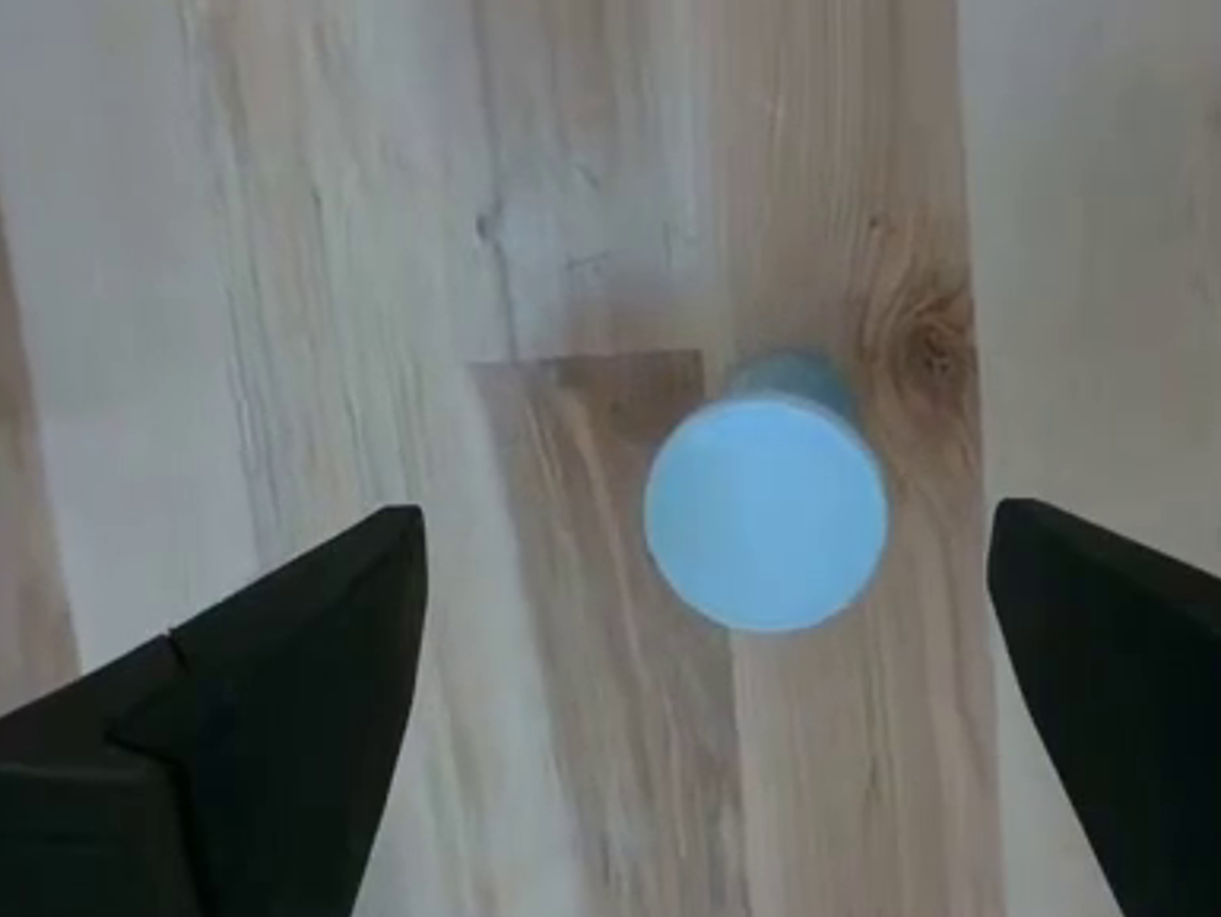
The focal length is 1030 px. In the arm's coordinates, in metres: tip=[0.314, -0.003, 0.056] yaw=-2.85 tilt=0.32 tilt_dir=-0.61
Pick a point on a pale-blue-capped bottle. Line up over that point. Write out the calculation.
Pale-blue-capped bottle: at (769, 512)
Where the gripper would land: (710, 547)
Gap right in the picture ≈ 0.007 m
Gap up in the picture ≈ 0.004 m
Picture right, in the arm's axes = (cos(yaw), sin(yaw)) = (cos(-2.85), sin(-2.85)) = (-0.958, -0.287)
Picture up, in the arm's axes = (-sin(yaw), cos(yaw)) = (0.287, -0.958)
Move = gap right · picture right + gap up · picture up = 0.007 · (-0.958, -0.287) + 0.004 · (0.287, -0.958) = (-0.006, -0.006) m
Goal = tip + move = (0.314, -0.003) + (-0.006, -0.006) = (0.308, -0.009) m
Distance to move = √((-0.006)² + (-0.006)²) = 0.008 m
Lined up to begin with (within 0.02 m)? 0.008 < 0.02, so yes
